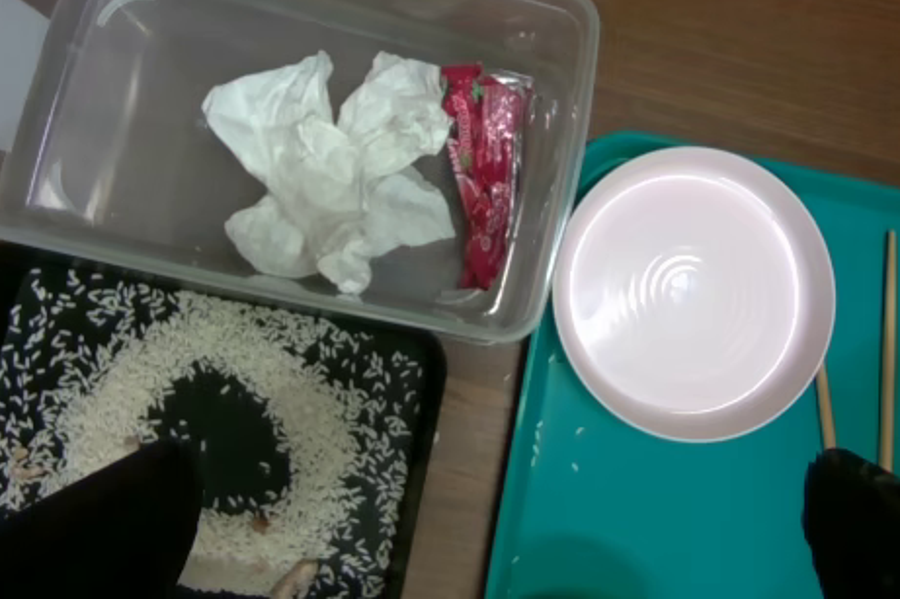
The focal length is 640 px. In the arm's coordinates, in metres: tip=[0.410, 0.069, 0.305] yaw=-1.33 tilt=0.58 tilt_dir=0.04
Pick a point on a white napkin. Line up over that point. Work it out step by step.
White napkin: at (350, 207)
Going straight down, the gripper lands at: (439, 359)
Error right in the picture ≈ -0.054 m
Error up in the picture ≈ 0.087 m
Picture right, in the arm's axes = (cos(yaw), sin(yaw)) = (cos(-1.33), sin(-1.33)) = (0.238, -0.971)
Picture up, in the arm's axes = (-sin(yaw), cos(yaw)) = (0.971, 0.238)
Move = error right × picture right + error up × picture up = -0.054 × (0.238, -0.971) + 0.087 × (0.971, 0.238) = (0.072, 0.073) m
Goal = tip + move = (0.410, 0.069) + (0.072, 0.073) = (0.482, 0.142) m
Length of the move = √(0.072² + 0.073²) = 0.103 m
Lined up before moving (within 0.02 m)? 0.103 ≥ 0.02, so no
